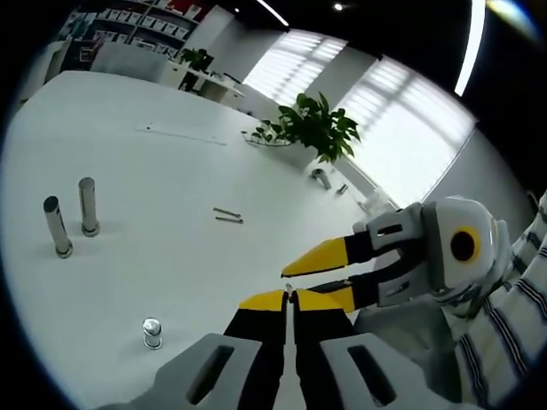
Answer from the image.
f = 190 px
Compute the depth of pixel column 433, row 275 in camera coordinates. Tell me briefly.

About 10.8 centimetres.

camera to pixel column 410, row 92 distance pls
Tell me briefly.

Close to 170.6 centimetres.

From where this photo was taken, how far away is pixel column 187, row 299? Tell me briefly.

Maybe 16.9 centimetres.

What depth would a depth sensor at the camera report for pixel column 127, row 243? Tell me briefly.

16.6 centimetres.

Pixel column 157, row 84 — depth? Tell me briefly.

Around 67.4 centimetres.

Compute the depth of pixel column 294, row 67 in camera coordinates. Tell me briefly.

Estimated at 285.0 centimetres.

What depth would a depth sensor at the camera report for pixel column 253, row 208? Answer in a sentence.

That's 38.5 centimetres.

